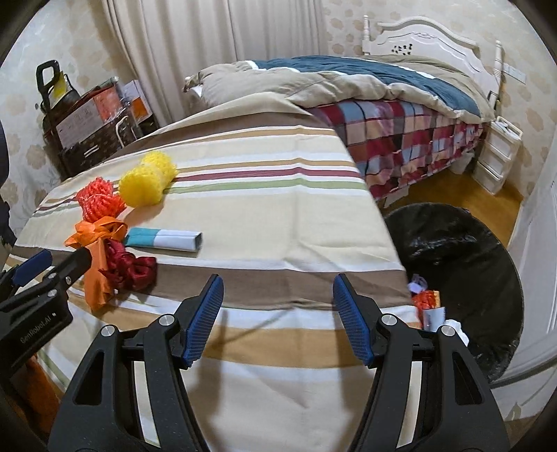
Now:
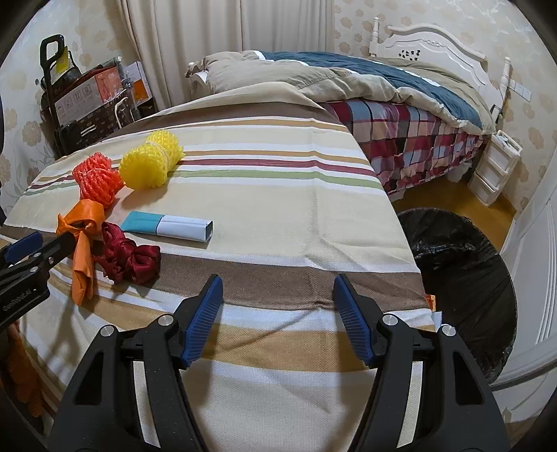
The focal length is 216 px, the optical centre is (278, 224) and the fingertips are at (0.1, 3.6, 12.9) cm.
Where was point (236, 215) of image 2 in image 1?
[224, 225]
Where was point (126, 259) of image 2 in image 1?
[126, 269]
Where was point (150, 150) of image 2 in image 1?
[144, 171]
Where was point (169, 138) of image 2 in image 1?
[162, 158]
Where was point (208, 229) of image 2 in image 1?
[198, 240]
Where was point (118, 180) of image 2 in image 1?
[118, 204]
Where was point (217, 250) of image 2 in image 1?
[206, 258]
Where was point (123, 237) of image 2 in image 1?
[124, 251]
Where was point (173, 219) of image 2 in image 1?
[168, 233]
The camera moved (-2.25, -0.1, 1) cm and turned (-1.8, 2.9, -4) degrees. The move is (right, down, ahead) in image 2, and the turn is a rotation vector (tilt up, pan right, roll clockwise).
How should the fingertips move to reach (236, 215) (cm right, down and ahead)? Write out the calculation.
Same point in image 1: (224, 225)
Lens distortion: small
Without the rotation = (224, 225) rotated by (1.8, -2.9, 4) degrees = (212, 214)
Parallax in x = 212 − 236 = -24 px
Pixels from centre = 212 − 278 = -66 px
Depth = (focal length × move right − pixels from centre × move ahead) / parallax = (216 × (-2.25) − (-66) × 1) / (-24) = (-486 − (-66)) / (-24) = -420 / (-24) = 17.5 cm
Right of the camera = (x − centre x) × depth / focal length = (236 − 278) × 17.5 / 216 = -3.4 cm
Down from the camera = (y − centre y) × depth / focal length = (215 − 224) × 17.5 / 216 = -0.7 cm
Offset = (right, down, depth) − fingertips = (-3.4, -0.7, 17.5) − (0.1, 3.6, 12.9) = (-3.5, -4.3, 4.6) cm
Between the fingers? no
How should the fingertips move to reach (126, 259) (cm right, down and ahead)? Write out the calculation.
Same point in image 1: (126, 269)
Lens distortion: too large to triangulate
Estimated depth ≈ 12.1 cm
Right of the camera ≈ -10.6 cm
Down from the camera ≈ 2.4 cm
Offset = (right, down, depth) − fingertips = (-10.6, 2.4, 12.1) − (0.1, 3.6, 12.9) = (-10.7, -1.2, -0.8) cm
Between the fingers? no
